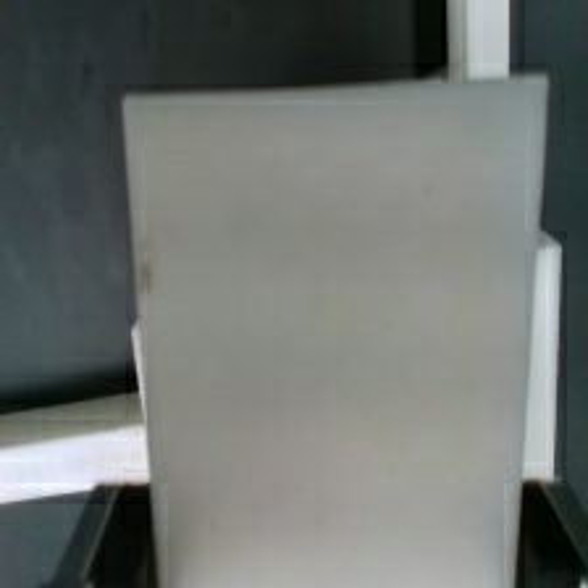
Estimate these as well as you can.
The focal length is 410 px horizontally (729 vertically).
[request] The thin white strip at (486, 32) vs the point at (66, 237), which is nearer the lens? Answer in a sentence.
[reply] Of the thin white strip at (486, 32) and the point at (66, 237), the lower depth value goes to the thin white strip.
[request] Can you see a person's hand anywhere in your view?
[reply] No, there is no person's hand in view.
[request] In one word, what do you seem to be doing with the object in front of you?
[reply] Holding
[request] Camera-to-surface at (11, 216) range? Answer in a sentence.
[reply] The surface at (11, 216) has a depth from the camera of 10.0 in.
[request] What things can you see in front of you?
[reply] I see a pale grey rectangular panel, some white strips, a dark grey surface and dark gripper parts at the bottom edge.
[request] Is the surface at (282, 80) less than 20 in from the camera? (yes/no)
[reply] yes
[request] The white bar at (53, 460) — depth? Answer in a sentence.
[reply] The picture puts the white bar at (53, 460) at a depth of 9.7 in.
